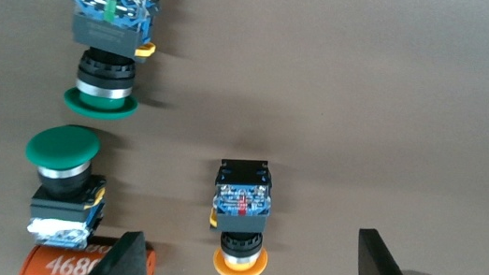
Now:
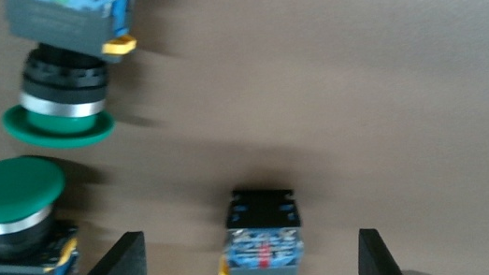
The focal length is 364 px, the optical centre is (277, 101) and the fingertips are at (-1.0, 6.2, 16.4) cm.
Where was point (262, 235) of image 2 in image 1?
[241, 190]
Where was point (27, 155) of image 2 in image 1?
[72, 125]
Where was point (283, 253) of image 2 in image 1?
[256, 204]
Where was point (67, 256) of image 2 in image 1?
[98, 200]
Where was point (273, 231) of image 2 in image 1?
[249, 187]
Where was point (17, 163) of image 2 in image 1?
[65, 130]
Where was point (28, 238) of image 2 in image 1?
[73, 183]
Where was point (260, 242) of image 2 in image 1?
[239, 195]
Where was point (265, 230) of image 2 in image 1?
[243, 186]
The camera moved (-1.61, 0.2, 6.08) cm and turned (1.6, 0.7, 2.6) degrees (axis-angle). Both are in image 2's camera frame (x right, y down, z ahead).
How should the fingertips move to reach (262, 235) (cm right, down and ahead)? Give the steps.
Match in image 1: (241, 190)
Lens distortion: small
Corrected for the turn = (241, 190) rotated by (-1.6, -0.7, -2.6) degrees = (241, 203)
Shift in y = 203 - 235 = -32 px
Pixels from centre = 203 - 101 = 102 px
Depth = (focal length × move down - pixels from centre × move ahead) / shift = (364 × 0.2 - 102 × 6.08) / (-32) = (72.8 - 620.16) / (-32) = -547.36 / (-32) = 17.1 cm
Right of the camera = (x - centre x) × depth / focal length = (262 - 277) × 17.1 / 364 = -0.7 cm
Down from the camera = (y - centre y) × depth / focal length = (235 - 101) × 17.1 / 364 = 6.3 cm
Offset = (right, down, depth) - fingertips = (-0.7, 6.3, 17.1) - (-1.0, 6.2, 16.4) = (0.3, 0.1, 0.7) cm
Between the fingers? maybe
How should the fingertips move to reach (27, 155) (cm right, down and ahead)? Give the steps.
Match in image 1: (72, 125)
Lens distortion: small
Corrected for the turn = (72, 125) rotated by (-1.6, -0.7, -2.6) degrees = (67, 145)
Shift in x = 67 - 27 = 40 px
Pixels from centre = 67 - 277 = -210 px
Depth = (focal length × move right - pixels from centre × move ahead) / shift = (364 × (-1.61) - (-210) × 6.08) / 40 = (-586.04 - (-1276.8)) / 40 = 690.76 / 40 = 17.3 cm
Right of the camera = (x - centre x) × depth / focal length = (27 - 277) × 17.3 / 364 = -11.9 cm
Down from the camera = (y - centre y) × depth / focal length = (155 - 101) × 17.3 / 364 = 2.6 cm
Offset = (right, down, depth) - fingertips = (-11.9, 2.6, 17.3) - (-1.0, 6.2, 16.4) = (-10.9, -3.6, 0.9) cm
Between the fingers? no
